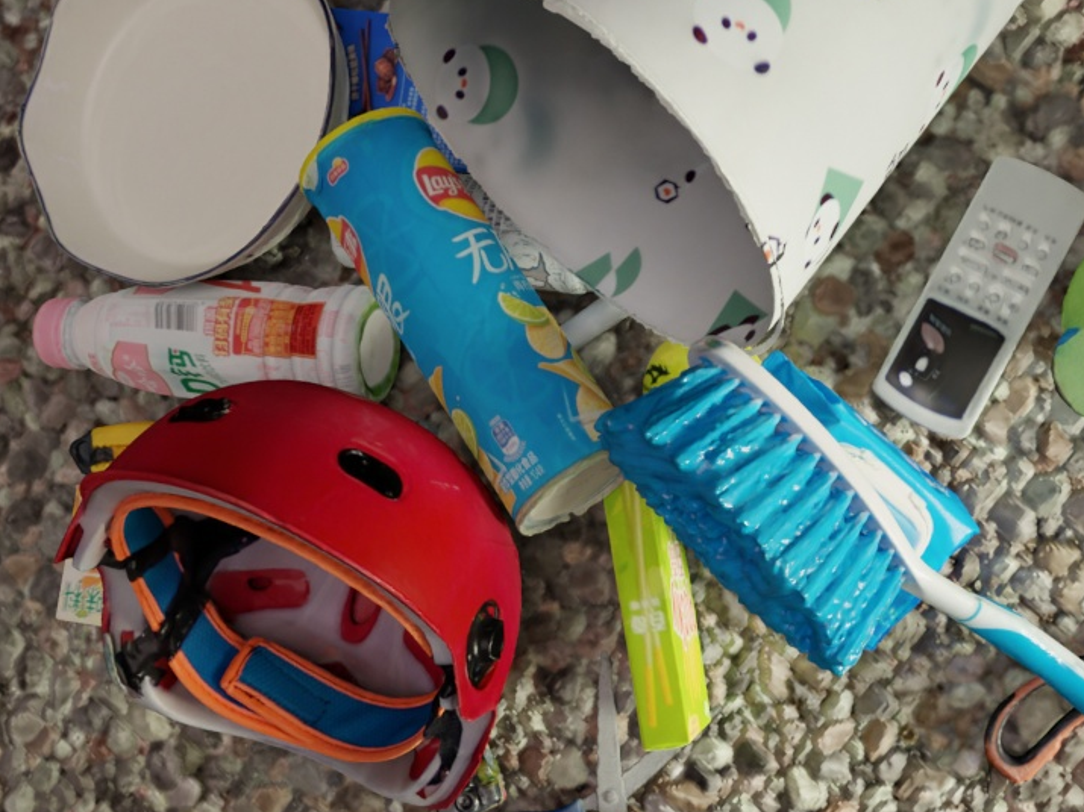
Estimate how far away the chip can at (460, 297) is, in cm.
67.1
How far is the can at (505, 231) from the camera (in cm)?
75.4
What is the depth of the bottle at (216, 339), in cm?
76.7
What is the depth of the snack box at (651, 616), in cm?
71.4
